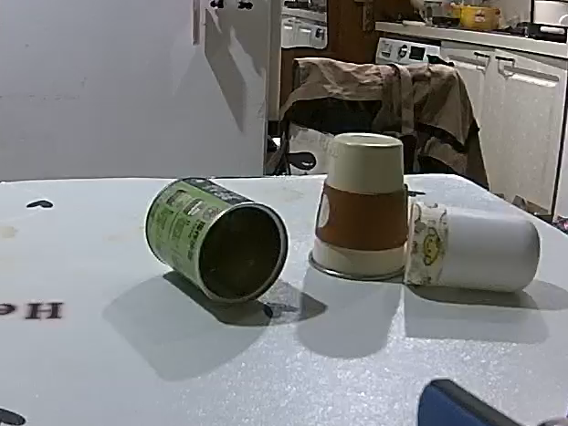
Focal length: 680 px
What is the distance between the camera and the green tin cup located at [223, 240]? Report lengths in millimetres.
484 millimetres
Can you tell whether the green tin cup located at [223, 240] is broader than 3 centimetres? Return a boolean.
true
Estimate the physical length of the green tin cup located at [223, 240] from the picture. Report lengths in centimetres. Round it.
11 centimetres
